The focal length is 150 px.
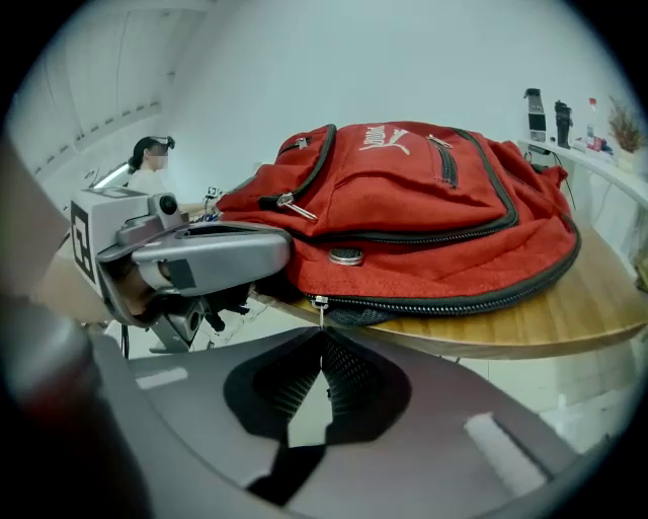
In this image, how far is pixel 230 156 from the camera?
125.3 centimetres

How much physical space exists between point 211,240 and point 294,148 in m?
0.216

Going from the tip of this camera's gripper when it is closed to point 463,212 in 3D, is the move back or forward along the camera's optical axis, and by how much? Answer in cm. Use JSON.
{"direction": "back", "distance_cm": 2.0}

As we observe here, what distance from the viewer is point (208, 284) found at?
7.7cm

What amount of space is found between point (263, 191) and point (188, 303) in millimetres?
134

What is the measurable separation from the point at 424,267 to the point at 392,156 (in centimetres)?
9.5

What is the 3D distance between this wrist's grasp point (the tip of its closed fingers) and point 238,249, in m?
0.075

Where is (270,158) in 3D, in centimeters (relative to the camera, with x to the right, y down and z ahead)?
(-44.7, -80.1, 109.9)

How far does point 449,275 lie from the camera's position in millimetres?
89

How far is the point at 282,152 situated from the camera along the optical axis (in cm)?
23.7

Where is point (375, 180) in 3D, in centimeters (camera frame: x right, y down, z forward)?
(3.8, -5.7, 10.6)

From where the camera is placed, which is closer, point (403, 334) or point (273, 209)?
point (403, 334)

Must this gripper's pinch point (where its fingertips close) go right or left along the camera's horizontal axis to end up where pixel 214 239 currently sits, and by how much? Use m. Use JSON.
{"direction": "left", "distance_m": 0.058}

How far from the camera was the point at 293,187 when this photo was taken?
0.152 m

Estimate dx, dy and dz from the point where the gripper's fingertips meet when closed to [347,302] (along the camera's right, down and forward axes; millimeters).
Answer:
(23, -21, -4)

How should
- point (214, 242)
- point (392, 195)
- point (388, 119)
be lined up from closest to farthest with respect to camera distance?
point (214, 242), point (392, 195), point (388, 119)

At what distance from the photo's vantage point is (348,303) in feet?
0.336

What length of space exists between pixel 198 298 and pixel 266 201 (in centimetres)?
11.4

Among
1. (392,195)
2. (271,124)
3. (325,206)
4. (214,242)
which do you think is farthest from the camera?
(271,124)

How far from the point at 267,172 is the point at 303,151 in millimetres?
57

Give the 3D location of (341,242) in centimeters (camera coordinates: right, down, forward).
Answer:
(1.4, -1.1, 13.2)

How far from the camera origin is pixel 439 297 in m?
0.078

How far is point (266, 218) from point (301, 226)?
41 mm

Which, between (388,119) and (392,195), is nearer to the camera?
(392,195)

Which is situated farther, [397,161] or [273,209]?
[273,209]

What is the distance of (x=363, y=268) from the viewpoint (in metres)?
0.116

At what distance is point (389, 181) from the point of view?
0.341ft
